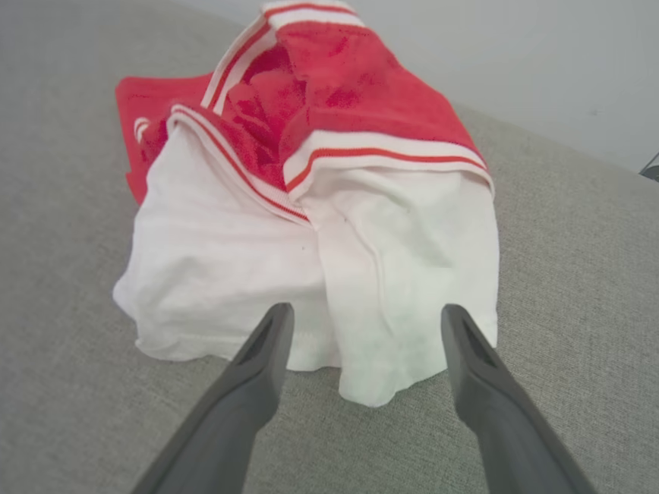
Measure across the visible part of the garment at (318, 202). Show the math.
Physical size ≈ 16.1 cm
Endpoints: (138, 200), (491, 204)
Size in pixels = √((491 - 138)² + (204 - 200)²) = 353 px
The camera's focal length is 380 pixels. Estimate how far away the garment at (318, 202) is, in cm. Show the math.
Depth = focal length × physical size / size in pixels = 380 × 16.1 / 353 = 17.3 cm
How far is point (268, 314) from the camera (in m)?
0.103
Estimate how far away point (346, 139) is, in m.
0.167
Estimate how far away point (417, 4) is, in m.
0.454
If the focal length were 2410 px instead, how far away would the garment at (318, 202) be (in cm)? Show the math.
Depth = focal length × physical size / size in pixels = 2410 × 16.1 / 353 = 109.9 cm
